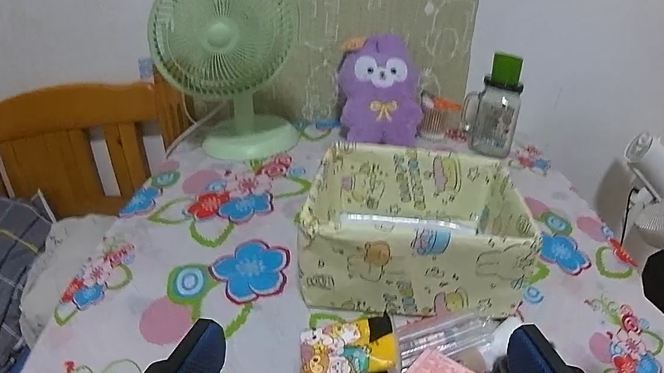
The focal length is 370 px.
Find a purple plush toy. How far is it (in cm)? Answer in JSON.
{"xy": [379, 73], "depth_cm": 58.5}
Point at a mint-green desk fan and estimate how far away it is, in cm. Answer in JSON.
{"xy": [223, 17], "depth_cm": 39.6}
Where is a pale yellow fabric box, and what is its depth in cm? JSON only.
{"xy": [416, 268], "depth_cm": 28.5}
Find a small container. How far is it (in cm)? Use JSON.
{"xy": [489, 116], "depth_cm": 59.7}
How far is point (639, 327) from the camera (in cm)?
31.2
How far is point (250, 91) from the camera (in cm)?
49.4
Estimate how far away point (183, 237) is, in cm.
39.6
